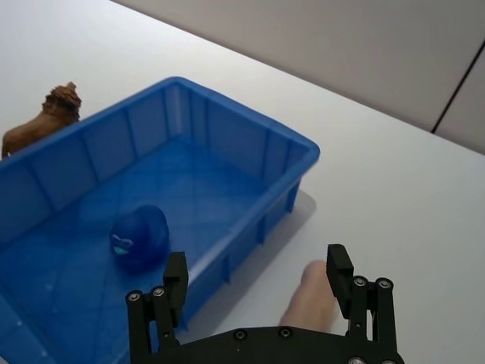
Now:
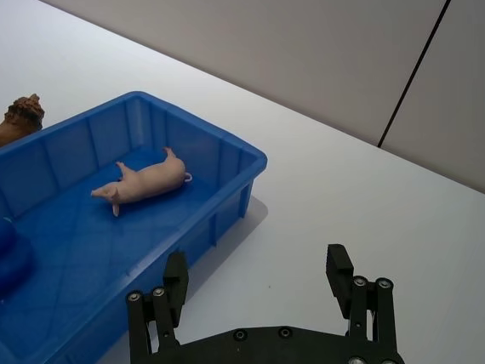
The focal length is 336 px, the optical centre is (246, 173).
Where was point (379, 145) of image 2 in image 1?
[433, 130]
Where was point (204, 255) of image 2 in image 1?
[251, 254]
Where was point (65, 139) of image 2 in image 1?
[103, 130]
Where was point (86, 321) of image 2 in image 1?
hidden
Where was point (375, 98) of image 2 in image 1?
[433, 79]
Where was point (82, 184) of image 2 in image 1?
[122, 177]
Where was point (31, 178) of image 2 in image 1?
[71, 171]
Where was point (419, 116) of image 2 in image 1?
[484, 98]
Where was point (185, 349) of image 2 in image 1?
on the gripper
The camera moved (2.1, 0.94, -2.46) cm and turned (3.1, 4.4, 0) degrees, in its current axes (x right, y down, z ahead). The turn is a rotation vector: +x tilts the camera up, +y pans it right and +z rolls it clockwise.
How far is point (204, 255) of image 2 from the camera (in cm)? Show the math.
Match in image 1: (251, 254)
Lens distortion: small
Without the rotation = (251, 254) rotated by (-3.1, -4.4, 0) degrees = (225, 274)
Parallax in x = 225 - 204 = 21 px
Pixels from centre = 225 - 246 = -21 px
Depth = (focal length × move right - pixels from centre × move ahead) / parallax = (336 × 2.1 - (-21) × (-2.46)) / 21 = (705.6 - 51.66) / 21 = 653.94 / 21 = 31.1 cm
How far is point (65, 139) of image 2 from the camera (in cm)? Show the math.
Match in image 1: (103, 130)
Lens distortion: small
Without the rotation = (103, 130) rotated by (-3.1, -4.4, 0) degrees = (72, 147)
Parallax in y = 147 - 139 = 8 px, too small to triangulate
Estimated depth ≈ 31.0 cm
